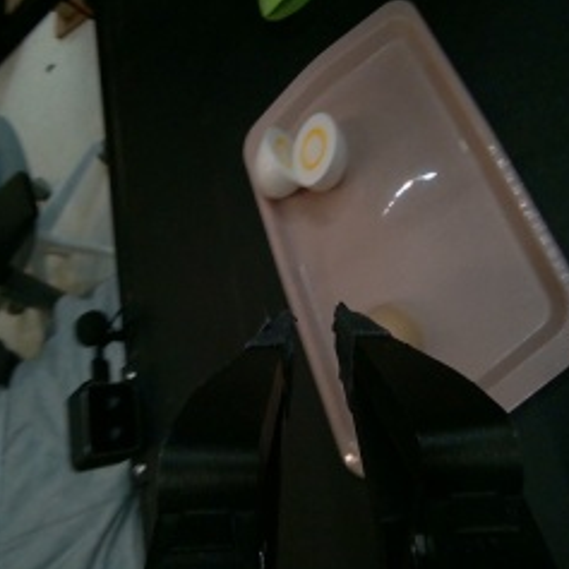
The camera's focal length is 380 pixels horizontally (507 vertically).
What distance is there between pixel (x=514, y=346) and pixel (x=198, y=99)? Use cm.

31.6 cm

What distance is there between pixel (x=310, y=188) and pixel (x=253, y=63)? Use cm.

13.7 cm

What distance is there between pixel (x=562, y=30) and pixel (x=34, y=135)? Use cm.

220.9 cm

Going by depth from the camera, is pixel (x=562, y=30) the nearer one relative to pixel (x=253, y=63)? True or false?

true

In this image, is pixel (x=514, y=346) over 16 cm away from the camera? True or false?

true

How far does the camera sit from pixel (x=34, y=135)? Use cm.

187.8 cm

Pixel (x=198, y=99) vs pixel (x=310, y=188), which is nearer the lens?

pixel (x=310, y=188)

